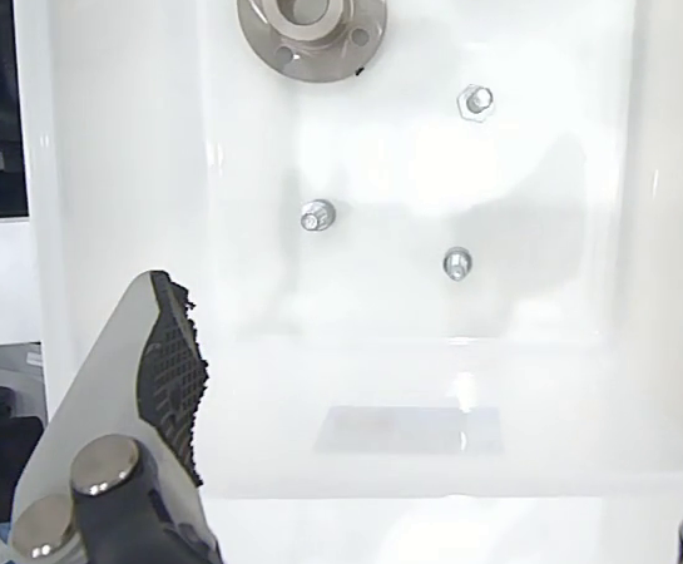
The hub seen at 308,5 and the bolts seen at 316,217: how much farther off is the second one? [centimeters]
3.6
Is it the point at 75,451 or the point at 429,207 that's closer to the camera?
point at 75,451
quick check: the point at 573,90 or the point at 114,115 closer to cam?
point at 573,90
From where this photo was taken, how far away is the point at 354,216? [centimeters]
25.8
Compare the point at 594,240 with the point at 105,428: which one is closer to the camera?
point at 105,428
